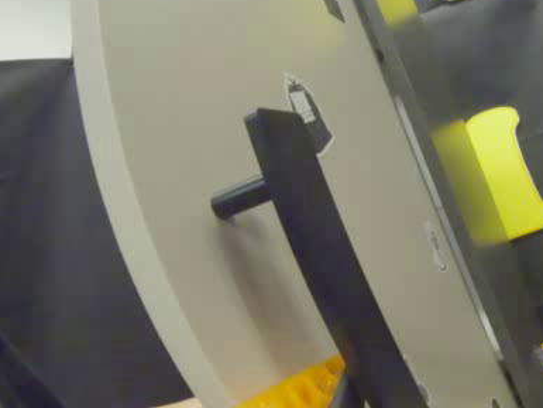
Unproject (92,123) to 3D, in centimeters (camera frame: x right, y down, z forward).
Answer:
(-5.4, -2.5, 12.5)

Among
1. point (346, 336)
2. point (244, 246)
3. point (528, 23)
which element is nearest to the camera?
point (346, 336)

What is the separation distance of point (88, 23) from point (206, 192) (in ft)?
0.238

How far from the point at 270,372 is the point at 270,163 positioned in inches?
2.76

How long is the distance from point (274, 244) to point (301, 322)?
1.26 inches

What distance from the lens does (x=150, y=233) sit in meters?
0.119

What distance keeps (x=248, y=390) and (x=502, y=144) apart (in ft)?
2.426

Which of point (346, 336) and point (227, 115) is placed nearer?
point (346, 336)

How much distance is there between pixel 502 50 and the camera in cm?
70.3

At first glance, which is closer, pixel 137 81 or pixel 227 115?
pixel 137 81

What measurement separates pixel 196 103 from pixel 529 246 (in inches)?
28.27

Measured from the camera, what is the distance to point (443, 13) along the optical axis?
2.539ft

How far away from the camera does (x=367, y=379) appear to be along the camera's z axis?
0.387 feet

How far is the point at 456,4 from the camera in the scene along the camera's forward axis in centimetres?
75.5

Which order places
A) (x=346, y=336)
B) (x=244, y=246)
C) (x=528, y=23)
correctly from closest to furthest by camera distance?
(x=346, y=336) → (x=244, y=246) → (x=528, y=23)

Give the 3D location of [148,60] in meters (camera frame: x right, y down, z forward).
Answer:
(-0.044, -0.051, 0.140)

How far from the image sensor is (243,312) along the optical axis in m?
0.135

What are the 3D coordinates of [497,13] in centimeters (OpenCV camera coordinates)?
(39.5, -41.0, 70.3)

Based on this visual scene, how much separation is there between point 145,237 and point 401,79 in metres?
0.299

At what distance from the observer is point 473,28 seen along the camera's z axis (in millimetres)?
737

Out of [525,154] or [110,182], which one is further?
[525,154]

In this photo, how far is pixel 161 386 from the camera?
69.2 centimetres

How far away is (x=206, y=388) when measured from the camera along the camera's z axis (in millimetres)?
118
